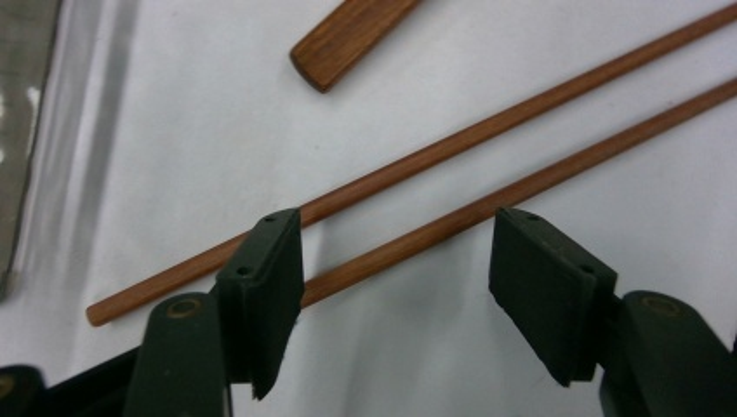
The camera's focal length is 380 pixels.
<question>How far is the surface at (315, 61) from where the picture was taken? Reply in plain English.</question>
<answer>From the viewpoint of this photo, the surface at (315, 61) is 0.114 m away.</answer>
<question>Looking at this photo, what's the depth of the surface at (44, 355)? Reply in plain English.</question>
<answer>The range from the camera to the surface at (44, 355) is 0.128 m.</answer>
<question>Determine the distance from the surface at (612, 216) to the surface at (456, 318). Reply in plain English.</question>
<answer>The real-world distance between the surface at (612, 216) and the surface at (456, 318) is approximately 0.059 m.</answer>
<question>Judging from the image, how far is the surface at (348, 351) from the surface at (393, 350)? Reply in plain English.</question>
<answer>As the crow flies, the surface at (348, 351) to the surface at (393, 350) is 0.015 m.</answer>
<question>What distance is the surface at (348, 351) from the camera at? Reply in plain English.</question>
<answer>From the viewpoint of this photo, the surface at (348, 351) is 0.122 m away.</answer>
